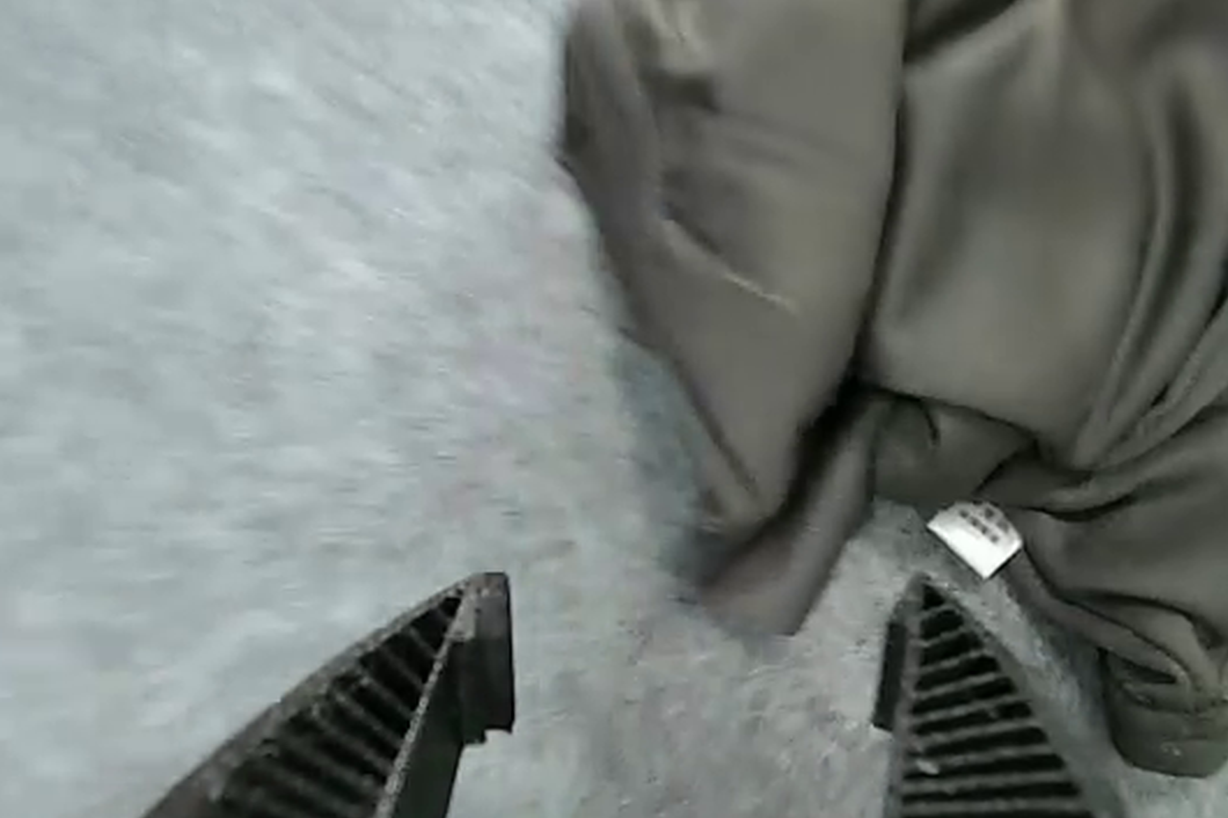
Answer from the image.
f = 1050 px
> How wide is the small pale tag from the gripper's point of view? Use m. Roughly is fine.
0.01 metres
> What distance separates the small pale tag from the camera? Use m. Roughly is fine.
0.16 metres
